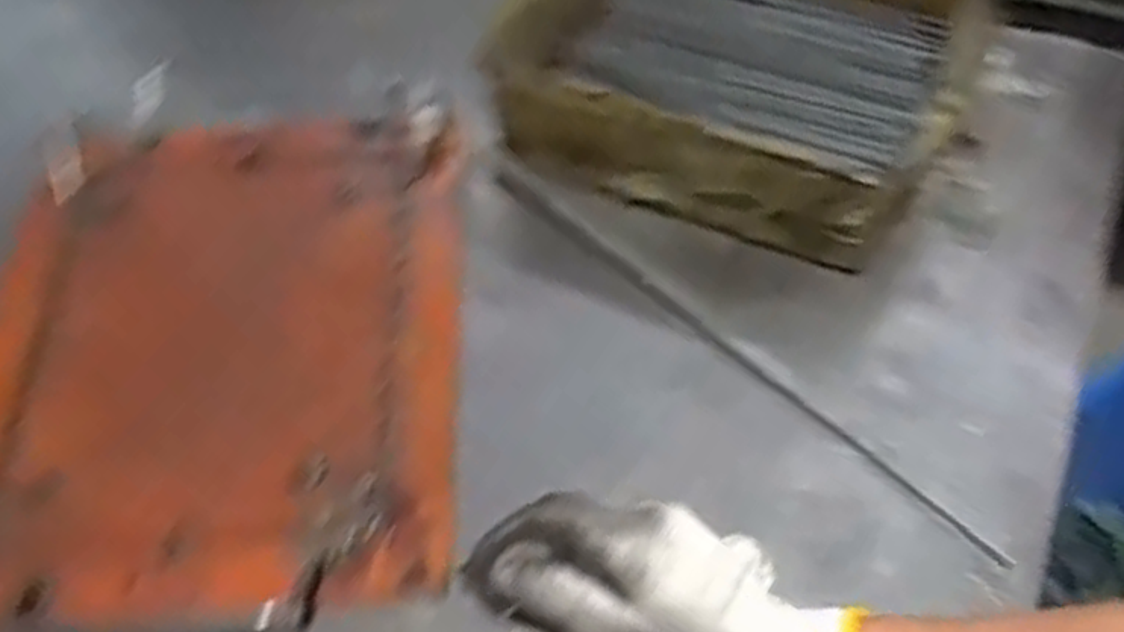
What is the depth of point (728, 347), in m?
0.55
